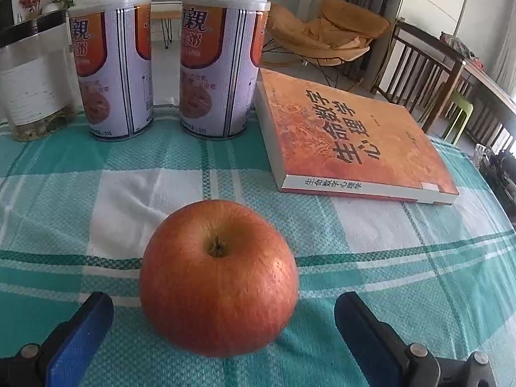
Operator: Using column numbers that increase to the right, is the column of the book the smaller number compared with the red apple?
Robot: no
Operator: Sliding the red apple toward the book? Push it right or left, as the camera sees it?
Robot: right
